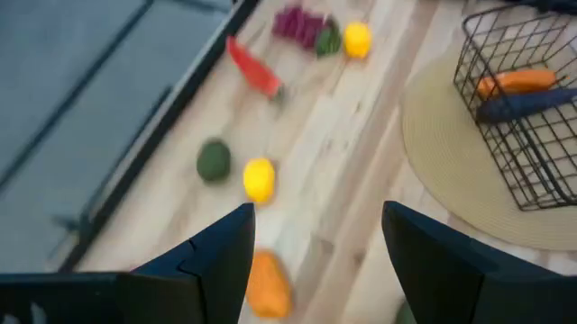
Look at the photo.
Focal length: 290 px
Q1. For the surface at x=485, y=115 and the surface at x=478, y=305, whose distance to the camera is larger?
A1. surface at x=485, y=115

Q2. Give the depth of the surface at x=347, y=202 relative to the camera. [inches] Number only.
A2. 17.9

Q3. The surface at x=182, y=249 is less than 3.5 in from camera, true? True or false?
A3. True.

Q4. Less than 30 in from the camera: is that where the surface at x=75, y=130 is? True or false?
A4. False.

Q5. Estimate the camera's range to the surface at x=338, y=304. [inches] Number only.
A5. 15.9

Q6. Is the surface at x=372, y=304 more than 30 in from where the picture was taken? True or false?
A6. False.

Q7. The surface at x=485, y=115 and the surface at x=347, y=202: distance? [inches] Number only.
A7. 10.1

